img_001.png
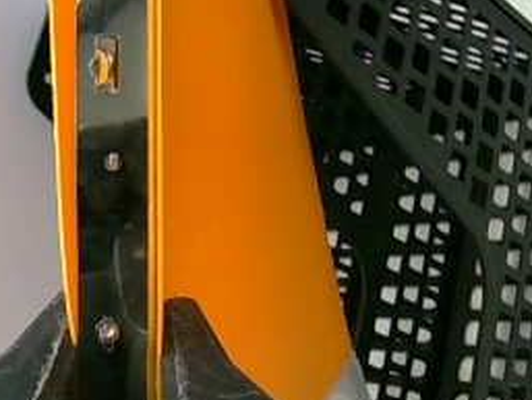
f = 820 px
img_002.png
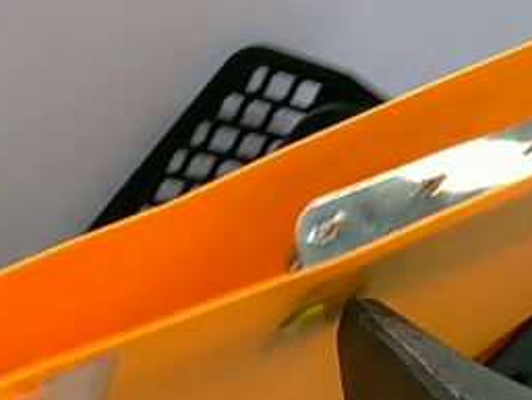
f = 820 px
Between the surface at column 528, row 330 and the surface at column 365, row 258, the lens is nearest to the surface at column 365, row 258.
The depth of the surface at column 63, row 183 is 48.2 cm.
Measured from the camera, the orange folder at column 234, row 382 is 15.7 cm away.
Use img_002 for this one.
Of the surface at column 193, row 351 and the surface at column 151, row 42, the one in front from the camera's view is the surface at column 193, row 351.
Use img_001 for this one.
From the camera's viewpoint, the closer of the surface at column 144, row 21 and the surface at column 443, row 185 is the surface at column 144, row 21.
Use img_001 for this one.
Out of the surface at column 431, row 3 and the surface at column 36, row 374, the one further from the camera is the surface at column 431, row 3.
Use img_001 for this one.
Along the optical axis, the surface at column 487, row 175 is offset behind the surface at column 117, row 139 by 32.8 cm.
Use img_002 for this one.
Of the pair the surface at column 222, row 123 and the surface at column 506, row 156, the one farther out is the surface at column 222, row 123.
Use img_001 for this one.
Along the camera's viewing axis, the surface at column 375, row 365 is 53.3 cm out.
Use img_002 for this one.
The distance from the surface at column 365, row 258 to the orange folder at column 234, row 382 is 3.6 cm.
